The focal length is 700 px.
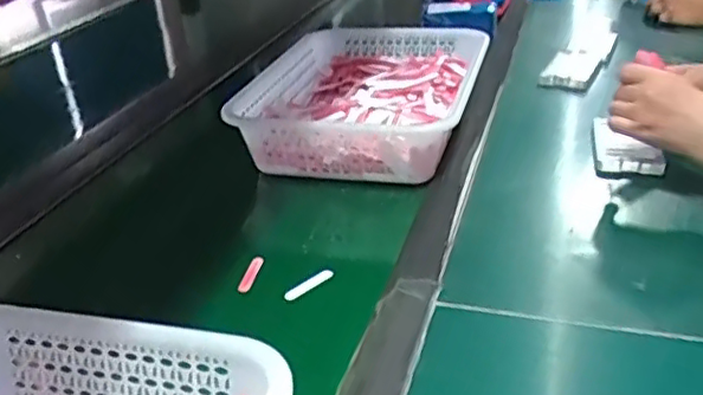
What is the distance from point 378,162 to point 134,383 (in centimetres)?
38.3

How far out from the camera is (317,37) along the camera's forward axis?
3.403ft

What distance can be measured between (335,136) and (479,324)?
0.936 feet

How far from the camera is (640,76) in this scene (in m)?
0.720

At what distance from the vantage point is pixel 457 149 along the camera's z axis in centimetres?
81.7

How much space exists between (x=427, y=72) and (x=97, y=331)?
0.585 metres

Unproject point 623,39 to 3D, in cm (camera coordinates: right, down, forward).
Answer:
(49.3, -28.7, 127.5)

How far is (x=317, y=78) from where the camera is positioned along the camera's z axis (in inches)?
40.23

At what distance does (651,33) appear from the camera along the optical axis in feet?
4.357

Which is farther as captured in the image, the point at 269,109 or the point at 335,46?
the point at 335,46

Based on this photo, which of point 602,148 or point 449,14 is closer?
point 602,148

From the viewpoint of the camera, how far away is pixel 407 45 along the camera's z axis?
1030mm

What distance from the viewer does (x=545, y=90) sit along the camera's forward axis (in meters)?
1.025

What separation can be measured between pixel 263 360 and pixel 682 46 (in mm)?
1218

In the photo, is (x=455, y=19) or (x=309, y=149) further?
(x=455, y=19)

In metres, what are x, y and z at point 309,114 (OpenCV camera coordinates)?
(-0.048, -0.096, 0.805)

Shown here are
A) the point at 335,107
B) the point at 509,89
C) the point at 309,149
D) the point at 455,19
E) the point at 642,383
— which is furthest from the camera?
the point at 455,19

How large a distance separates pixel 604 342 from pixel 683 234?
0.607ft

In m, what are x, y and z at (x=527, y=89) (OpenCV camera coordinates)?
(0.255, -0.157, 1.018)

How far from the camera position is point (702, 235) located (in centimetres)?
65.5

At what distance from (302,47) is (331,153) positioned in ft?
1.000

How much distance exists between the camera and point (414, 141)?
731 mm

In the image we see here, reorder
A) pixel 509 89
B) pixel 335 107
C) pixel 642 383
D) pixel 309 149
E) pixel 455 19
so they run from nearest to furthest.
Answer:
pixel 642 383
pixel 309 149
pixel 335 107
pixel 509 89
pixel 455 19
